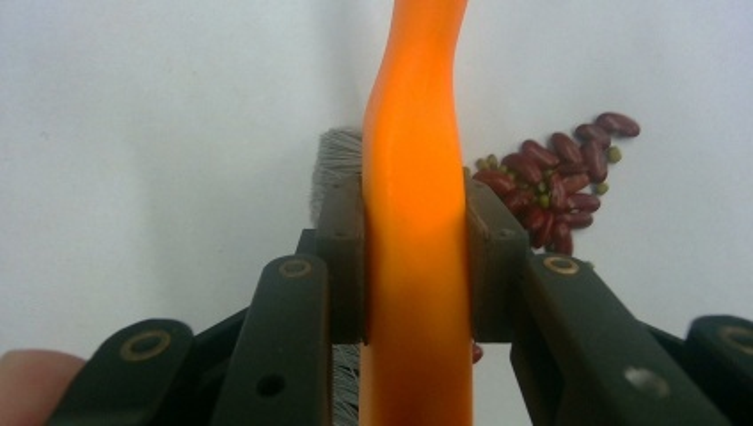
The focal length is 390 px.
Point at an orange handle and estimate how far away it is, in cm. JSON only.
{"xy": [416, 387], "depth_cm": 7.9}
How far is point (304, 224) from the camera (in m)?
0.146
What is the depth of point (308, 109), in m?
0.153
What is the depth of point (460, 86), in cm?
15.5
